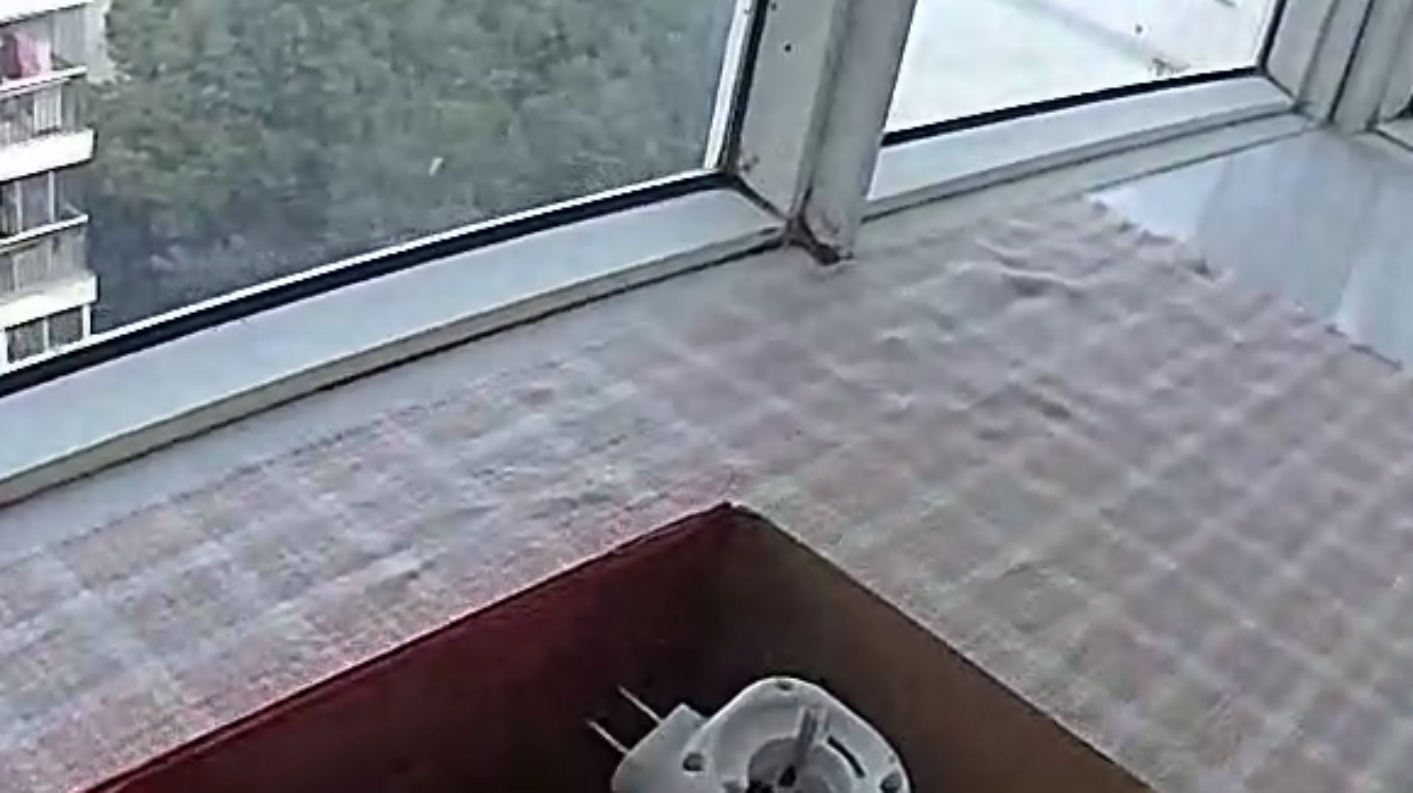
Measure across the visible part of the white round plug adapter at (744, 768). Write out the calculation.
Real size ≈ 6.8 cm
Edges: (616, 768), (904, 768)
Size in pixels = 904 − 616 = 288 px
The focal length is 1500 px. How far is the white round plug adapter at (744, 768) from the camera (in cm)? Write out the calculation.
Depth = focal length × real size / size in pixels = 1500 × 6.8 / 288 = 35.4 cm
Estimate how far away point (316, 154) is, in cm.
55.5
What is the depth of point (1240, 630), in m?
0.55
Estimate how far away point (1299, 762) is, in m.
0.49
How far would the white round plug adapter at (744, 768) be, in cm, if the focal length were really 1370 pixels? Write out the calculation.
Depth = focal length × real size / size in pixels = 1370 × 6.8 / 288 = 32.3 cm
